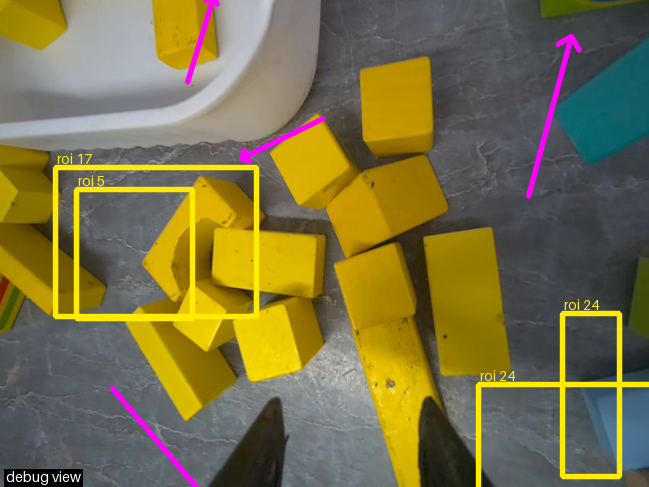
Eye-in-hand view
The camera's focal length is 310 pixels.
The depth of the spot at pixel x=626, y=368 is 126 millimeters.
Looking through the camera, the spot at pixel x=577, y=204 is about 131 millimeters away.
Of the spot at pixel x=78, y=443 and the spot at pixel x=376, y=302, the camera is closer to the spot at pixel x=376, y=302.
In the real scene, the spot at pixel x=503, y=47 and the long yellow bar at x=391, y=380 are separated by 156 millimeters, point to point.
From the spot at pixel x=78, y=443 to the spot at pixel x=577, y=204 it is 341 millimeters.
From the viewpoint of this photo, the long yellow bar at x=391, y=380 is 145 millimeters away.
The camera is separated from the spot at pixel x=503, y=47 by 139 millimeters.
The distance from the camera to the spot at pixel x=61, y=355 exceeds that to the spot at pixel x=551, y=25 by 105 millimeters.
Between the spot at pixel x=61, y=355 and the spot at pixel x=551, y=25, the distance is 353 millimeters.
